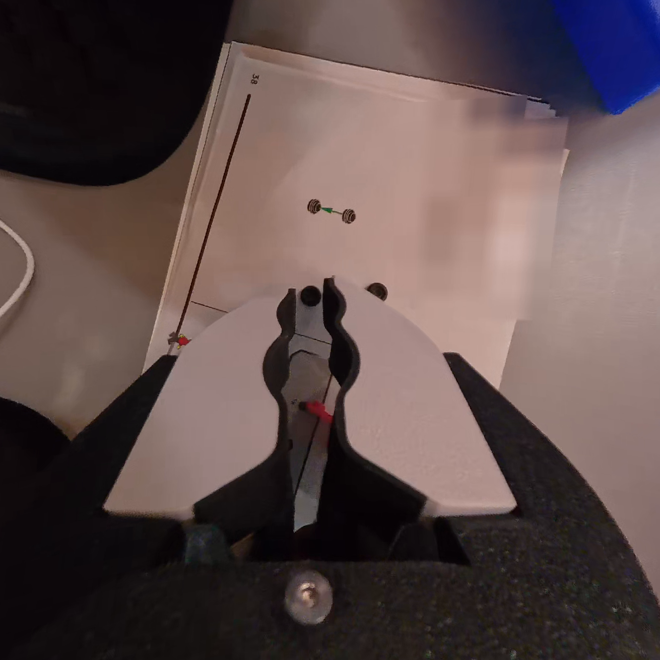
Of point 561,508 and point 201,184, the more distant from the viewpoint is point 201,184.
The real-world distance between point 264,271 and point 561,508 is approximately 119 millimetres.
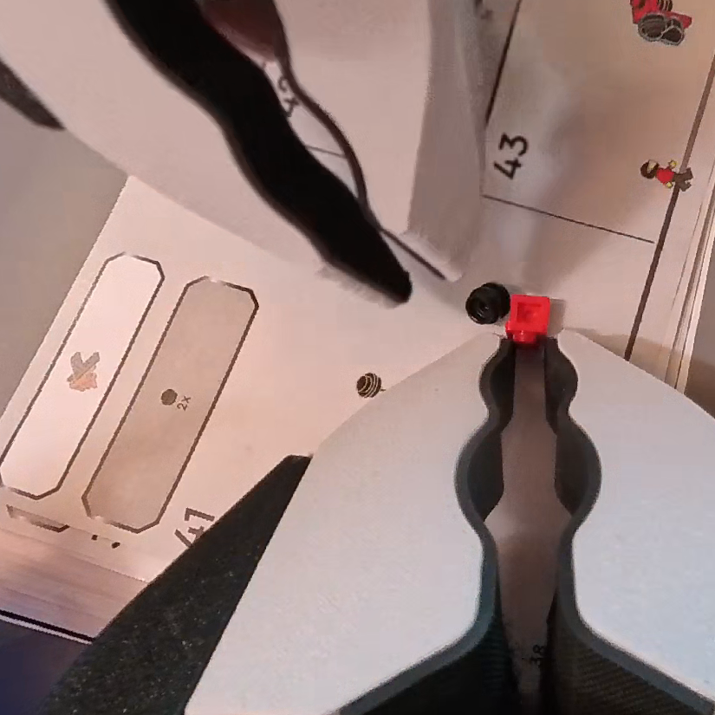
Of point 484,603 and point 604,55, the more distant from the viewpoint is point 604,55.
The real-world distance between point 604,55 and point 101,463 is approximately 143 millimetres.
